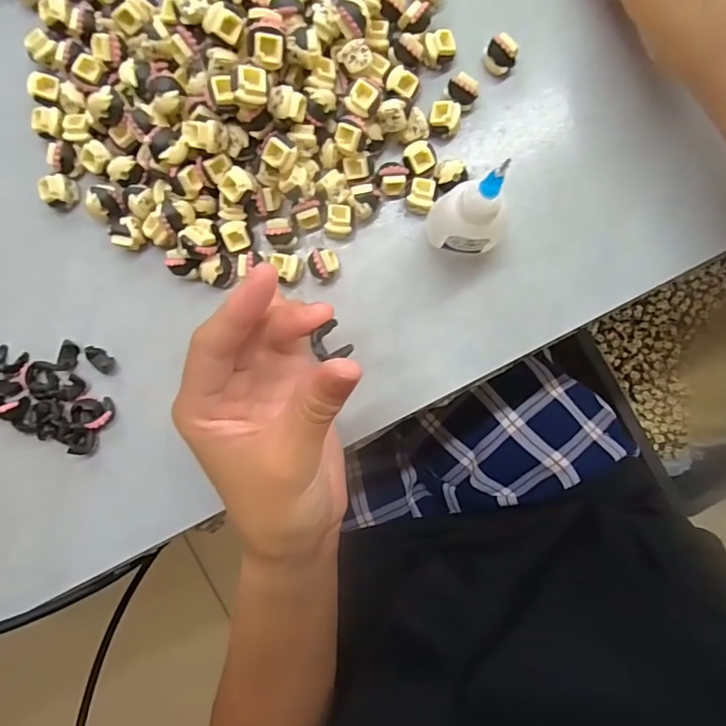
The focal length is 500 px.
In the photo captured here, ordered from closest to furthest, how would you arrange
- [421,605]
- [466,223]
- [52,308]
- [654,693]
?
[466,223], [654,693], [52,308], [421,605]

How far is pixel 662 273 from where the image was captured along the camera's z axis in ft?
0.81

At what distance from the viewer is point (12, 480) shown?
0.27 m

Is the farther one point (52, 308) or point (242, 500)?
point (52, 308)

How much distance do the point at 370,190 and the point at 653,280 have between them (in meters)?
0.15

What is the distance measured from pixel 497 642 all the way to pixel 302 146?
279mm

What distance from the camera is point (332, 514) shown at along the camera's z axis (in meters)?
0.23

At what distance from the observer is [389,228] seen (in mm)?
256

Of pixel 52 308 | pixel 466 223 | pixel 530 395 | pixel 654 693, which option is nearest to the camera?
pixel 466 223

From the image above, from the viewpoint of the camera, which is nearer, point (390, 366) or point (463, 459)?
point (390, 366)

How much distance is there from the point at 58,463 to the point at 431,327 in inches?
8.00

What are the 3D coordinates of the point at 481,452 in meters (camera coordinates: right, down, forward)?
(0.089, 0.066, 0.378)

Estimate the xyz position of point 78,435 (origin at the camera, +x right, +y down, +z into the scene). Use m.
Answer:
(-0.143, 0.036, 0.260)

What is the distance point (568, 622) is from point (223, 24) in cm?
33.5

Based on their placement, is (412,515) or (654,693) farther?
(412,515)

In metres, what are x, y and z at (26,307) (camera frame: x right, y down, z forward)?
(-0.171, -0.029, 0.260)

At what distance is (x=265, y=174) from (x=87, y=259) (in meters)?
0.10

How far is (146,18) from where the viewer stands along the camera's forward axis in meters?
0.24

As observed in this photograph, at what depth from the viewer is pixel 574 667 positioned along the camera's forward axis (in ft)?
0.83

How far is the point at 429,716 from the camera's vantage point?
26.4 centimetres

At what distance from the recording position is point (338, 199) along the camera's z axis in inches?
9.62

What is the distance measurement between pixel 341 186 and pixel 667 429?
828 millimetres

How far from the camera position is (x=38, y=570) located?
0.881 feet
